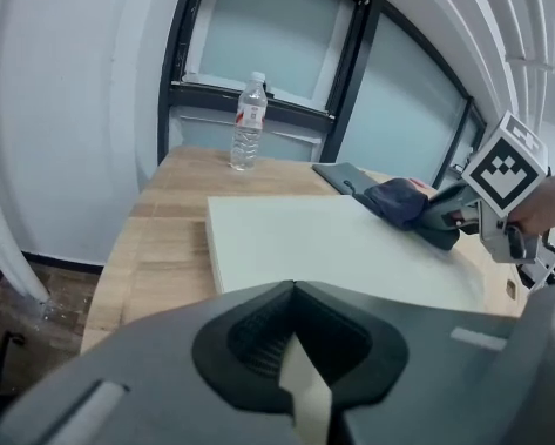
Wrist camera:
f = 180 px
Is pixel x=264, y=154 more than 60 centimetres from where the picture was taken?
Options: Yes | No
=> Yes
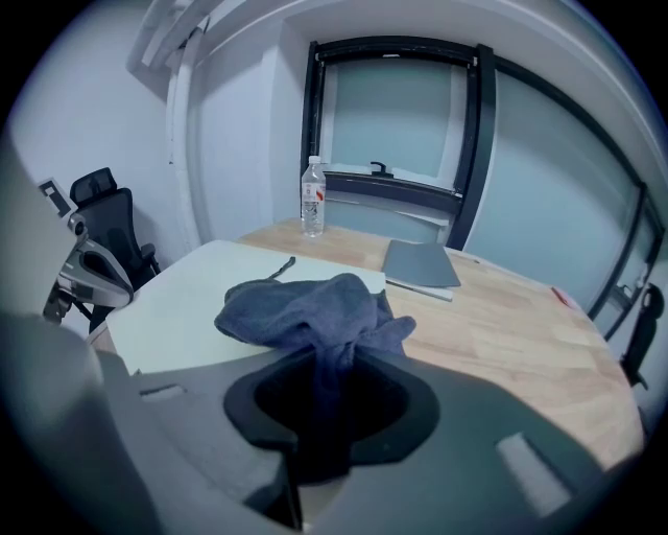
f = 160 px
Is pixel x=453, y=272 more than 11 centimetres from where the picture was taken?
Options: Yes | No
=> Yes
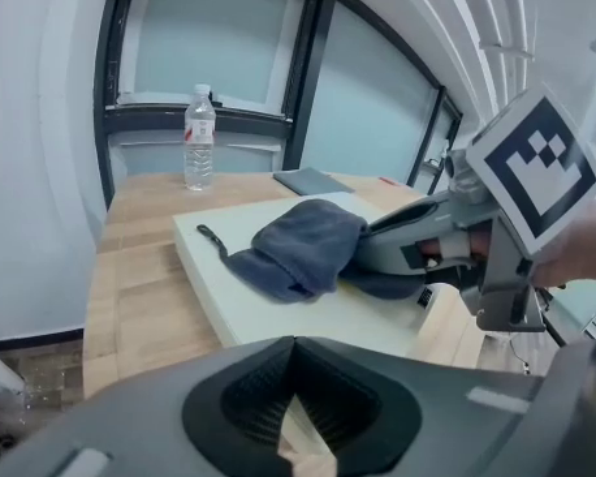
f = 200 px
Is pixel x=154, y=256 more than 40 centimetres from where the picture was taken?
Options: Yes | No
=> No
